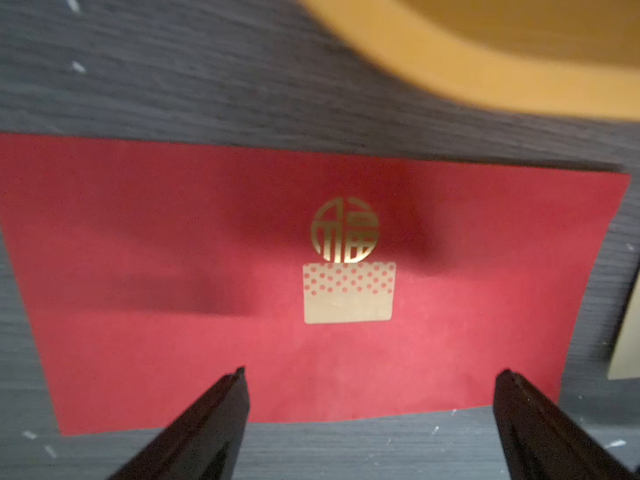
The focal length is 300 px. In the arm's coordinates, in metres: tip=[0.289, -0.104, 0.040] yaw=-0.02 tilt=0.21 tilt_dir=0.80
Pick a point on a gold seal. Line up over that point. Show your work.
Gold seal: at (332, 225)
Going straight down, the gripper lands at: (353, 332)
Gap right in the picture ≈ -0.007 m
Gap up in the picture ≈ 0.045 m
Picture right, in the arm's axes = (cos(yaw), sin(yaw)) = (cos(-0.02), sin(-0.02)) = (1.000, -0.020)
Picture up, in the arm's axes = (-sin(yaw), cos(yaw)) = (0.020, 1.000)
Move = gap right × picture right + gap up × picture up = -0.007 × (1.000, -0.020) + 0.045 × (0.020, 1.000) = (-0.006, 0.045) m
Target = tip + move = (0.289, -0.104) + (-0.006, 0.045) = (0.283, -0.059) m
Distance to move = √((-0.006)² + 0.045²) = 0.045 m
Lined up to begin with (within 0.02 m)? 0.045 ≥ 0.02, so no
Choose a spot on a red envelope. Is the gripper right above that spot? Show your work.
Red envelope: at (160, 247)
Going straight down, the gripper lands at: (353, 332)
Gap right in the picture ≈ -0.067 m
Gap up in the picture ≈ 0.040 m
Picture right, in the arm's axes = (cos(yaw), sin(yaw)) = (cos(-0.02), sin(-0.02)) = (1.000, -0.020)
Picture up, in the arm's axes = (-sin(yaw), cos(yaw)) = (0.020, 1.000)
Move = gap right × picture right + gap up × picture up = -0.067 × (1.000, -0.020) + 0.040 × (0.020, 1.000) = (-0.066, 0.041) m
Target = tip + move = (0.289, -0.104) + (-0.066, 0.041) = (0.223, -0.063) m
Distance to move = √((-0.066)² + 0.041²) = 0.078 m
Lined up (within 0.02 m)? 0.078 ≥ 0.02, so no
